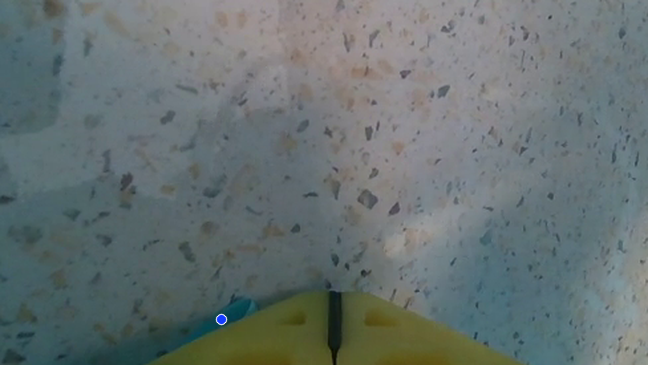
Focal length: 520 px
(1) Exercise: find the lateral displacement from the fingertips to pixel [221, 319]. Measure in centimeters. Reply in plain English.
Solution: The off-center distance of pixel [221, 319] from the gripper centerline is 1.8 centimeters to the left.
